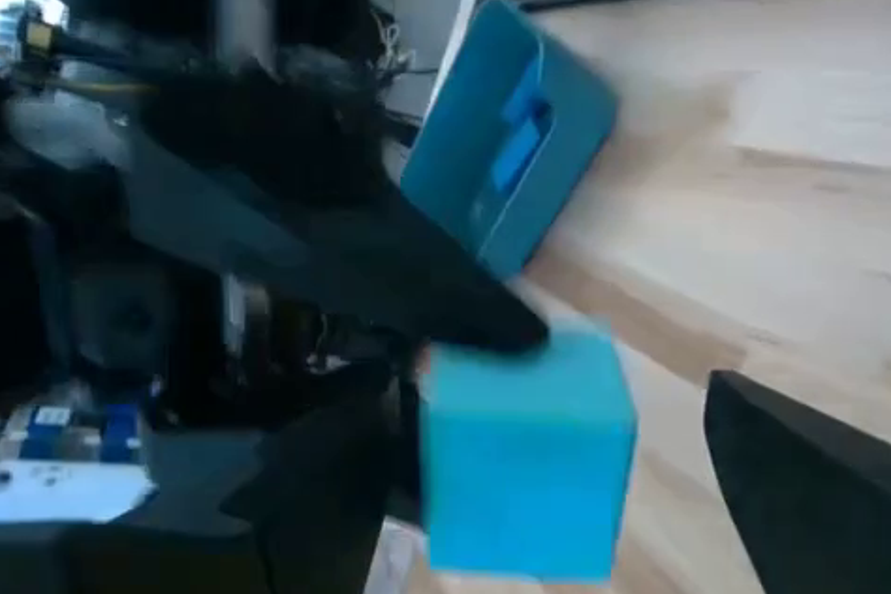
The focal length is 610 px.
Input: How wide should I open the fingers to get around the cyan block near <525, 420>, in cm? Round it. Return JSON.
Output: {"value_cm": 3}
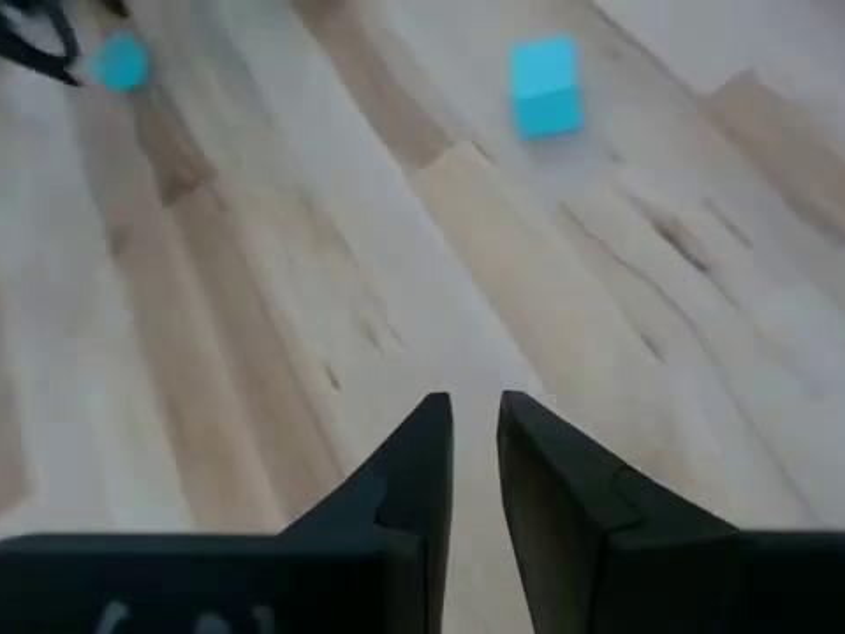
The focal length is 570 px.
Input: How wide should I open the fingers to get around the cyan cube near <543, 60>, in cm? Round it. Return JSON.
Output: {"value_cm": 3}
